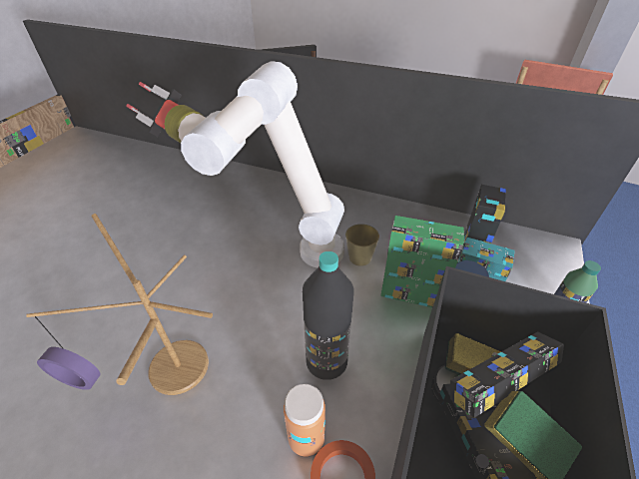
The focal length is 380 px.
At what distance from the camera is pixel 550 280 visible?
967 millimetres

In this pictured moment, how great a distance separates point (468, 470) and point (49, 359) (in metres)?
0.725

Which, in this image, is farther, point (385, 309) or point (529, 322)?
point (385, 309)

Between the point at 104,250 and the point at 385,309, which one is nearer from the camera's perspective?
the point at 385,309

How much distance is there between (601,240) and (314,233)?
2.141 m

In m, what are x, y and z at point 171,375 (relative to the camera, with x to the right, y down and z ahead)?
(-0.298, 0.274, 0.772)

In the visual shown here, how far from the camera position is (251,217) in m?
1.155

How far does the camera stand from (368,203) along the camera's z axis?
3.942 ft

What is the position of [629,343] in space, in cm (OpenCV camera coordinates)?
(142.6, 48.0, 176.4)

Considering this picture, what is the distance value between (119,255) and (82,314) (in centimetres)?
35.4

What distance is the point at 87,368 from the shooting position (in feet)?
2.124

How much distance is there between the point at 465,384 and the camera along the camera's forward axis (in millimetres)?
562

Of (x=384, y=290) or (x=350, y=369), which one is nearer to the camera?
(x=350, y=369)

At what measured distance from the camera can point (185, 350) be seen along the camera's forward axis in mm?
813

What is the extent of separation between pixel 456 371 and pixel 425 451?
0.505ft

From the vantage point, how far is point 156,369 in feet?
2.565

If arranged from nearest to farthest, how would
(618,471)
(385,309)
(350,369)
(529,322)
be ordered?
(618,471) → (529,322) → (350,369) → (385,309)

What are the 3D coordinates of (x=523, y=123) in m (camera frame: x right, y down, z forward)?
(0.499, -0.284, 0.938)

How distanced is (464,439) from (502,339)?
0.788 ft

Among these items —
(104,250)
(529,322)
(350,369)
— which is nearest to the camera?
(529,322)

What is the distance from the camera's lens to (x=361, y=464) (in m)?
0.653

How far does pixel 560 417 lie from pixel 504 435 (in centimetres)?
22.7

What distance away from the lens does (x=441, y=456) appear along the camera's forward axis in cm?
67.2
